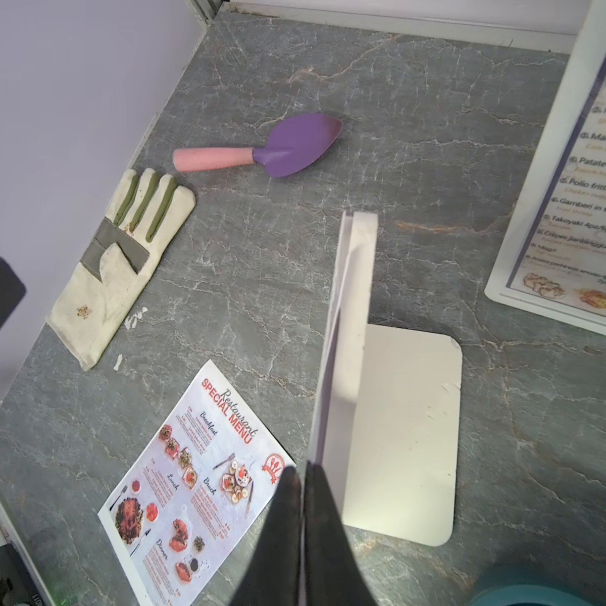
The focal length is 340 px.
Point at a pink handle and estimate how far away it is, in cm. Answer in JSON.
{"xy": [200, 158], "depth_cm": 41.0}
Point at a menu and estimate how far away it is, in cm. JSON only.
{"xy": [193, 493], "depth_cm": 34.0}
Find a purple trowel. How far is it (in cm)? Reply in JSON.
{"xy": [304, 135], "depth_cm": 38.4}
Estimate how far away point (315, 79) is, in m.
0.41
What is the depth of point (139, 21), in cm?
48.7
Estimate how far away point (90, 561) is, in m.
0.37
